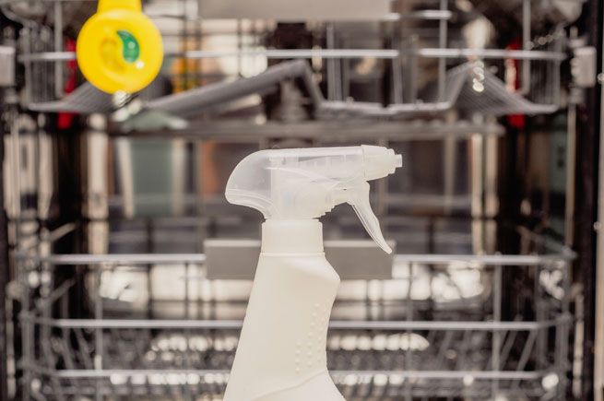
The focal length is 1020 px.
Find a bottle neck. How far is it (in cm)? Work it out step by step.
Location: (292, 236)
Endpoints: (262, 237), (322, 236)
Apparent size = sqrt((322 - 262)^2 + (237 - 236)^2) = 60 px
Real size: about 3.6 cm
Distance = focal length * real size / apparent size = 1020 * 3.6 / 60 = 61.2 cm
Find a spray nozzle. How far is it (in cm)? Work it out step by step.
Location: (312, 182)
Endpoints: (227, 183), (402, 163)
Apparent size = sqrt((402 - 227)^2 + (183 - 163)^2) = 176 px
Real size: about 10.9 cm
Distance = focal length * real size / apparent size = 1020 * 10.9 / 176 = 63.2 cm
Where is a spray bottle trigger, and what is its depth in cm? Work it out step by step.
Location: (368, 215)
Endpoints: (356, 185), (386, 253)
Apparent size = sqrt((386 - 356)^2 + (253 - 185)^2) = 74 px
Real size: about 4.6 cm
Distance = focal length * real size / apparent size = 1020 * 4.6 / 74 = 63.4 cm
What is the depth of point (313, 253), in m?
0.62
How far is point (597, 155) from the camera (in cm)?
71.7
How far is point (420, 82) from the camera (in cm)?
92.6
